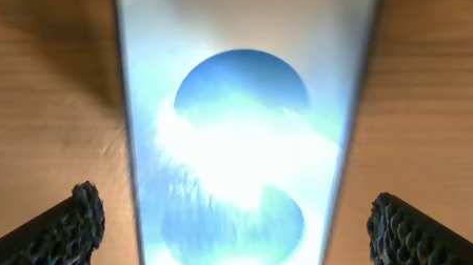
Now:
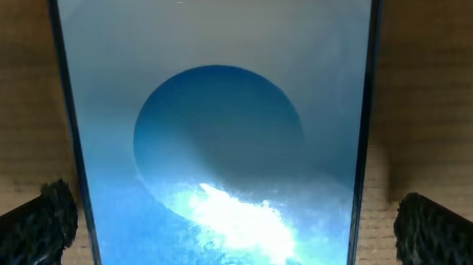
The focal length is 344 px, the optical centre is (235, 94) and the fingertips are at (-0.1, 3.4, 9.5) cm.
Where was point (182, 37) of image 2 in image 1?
[219, 26]
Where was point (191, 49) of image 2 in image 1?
[228, 35]
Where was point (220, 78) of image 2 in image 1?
[246, 60]
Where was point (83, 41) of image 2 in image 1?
[137, 25]
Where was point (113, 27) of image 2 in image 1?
[163, 15]
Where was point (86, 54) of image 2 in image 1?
[139, 35]
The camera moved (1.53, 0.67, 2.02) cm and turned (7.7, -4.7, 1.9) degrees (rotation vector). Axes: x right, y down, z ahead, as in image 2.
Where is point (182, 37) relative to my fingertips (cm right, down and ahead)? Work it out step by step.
In image 1: (219, 26)
Lens distortion: small
Corrected for the turn = (219, 26) rotated by (-7.7, 4.7, -1.9) degrees = (246, 73)
Disparity in x = 246 - 182 = 64 px
Pixels from centre = 246 - 235 = 11 px
Depth = (focal length * move right - pixels from centre * move ahead) / disparity = (344 * 1.53 - 11 * 2.02) / 64 = (526.32 - 22.22) / 64 = 504.1 / 64 = 7.9 cm
Right of the camera = (x - centre x) * depth / focal length = (182 - 235) * 7.9 / 344 = -1.2 cm
Down from the camera = (y - centre y) * depth / focal length = (37 - 94) * 7.9 / 344 = -1.3 cm
From the fingertips = (right, down, depth) - fingertips = (-1.2, -1.3, 7.9) - (-0.1, 3.4, 9.5) = (-1.1, -4.7, -1.6) cm
Between the fingers? no
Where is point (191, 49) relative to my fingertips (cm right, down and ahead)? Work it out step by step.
In image 1: (228, 35)
Lens distortion: small
Corrected for the turn = (228, 35) rotated by (-7.7, 4.7, -1.9) degrees = (255, 82)
Disparity in x = 255 - 191 = 64 px
Pixels from centre = 255 - 235 = 20 px
Depth = (focal length * move right - pixels from centre * move ahead) / disparity = (344 * 1.53 - 20 * 2.02) / 64 = (526.32 - 40.4) / 64 = 485.92 / 64 = 7.6 cm
Right of the camera = (x - centre x) * depth / focal length = (191 - 235) * 7.6 / 344 = -1.0 cm
Down from the camera = (y - centre y) * depth / focal length = (49 - 94) * 7.6 / 344 = -1.0 cm
From the fingertips = (right, down, depth) - fingertips = (-1.0, -1.0, 7.6) - (-0.1, 3.4, 9.5) = (-0.9, -4.4, -1.9) cm
Between the fingers? no
